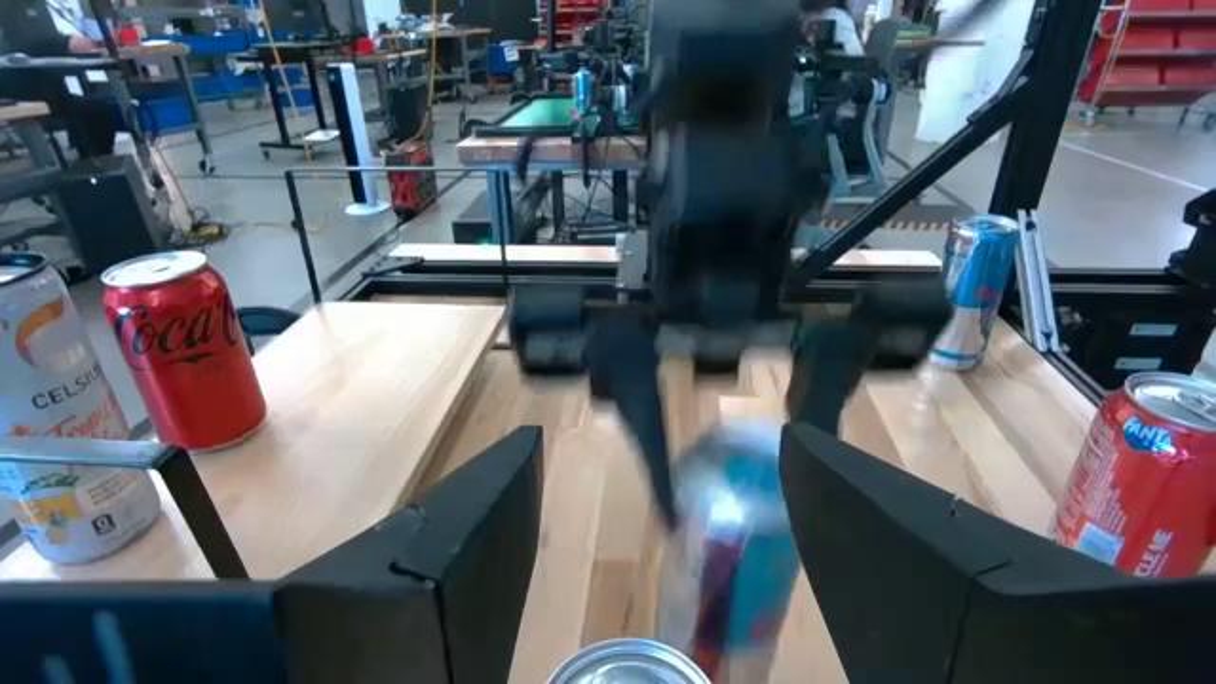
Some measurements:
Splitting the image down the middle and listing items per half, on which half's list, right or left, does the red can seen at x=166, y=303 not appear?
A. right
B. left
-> A
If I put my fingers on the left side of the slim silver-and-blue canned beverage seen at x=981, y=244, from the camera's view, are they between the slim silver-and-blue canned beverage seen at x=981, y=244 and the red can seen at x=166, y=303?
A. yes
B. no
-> A
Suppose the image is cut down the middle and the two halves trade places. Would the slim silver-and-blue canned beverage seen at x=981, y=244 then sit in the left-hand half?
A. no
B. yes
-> B
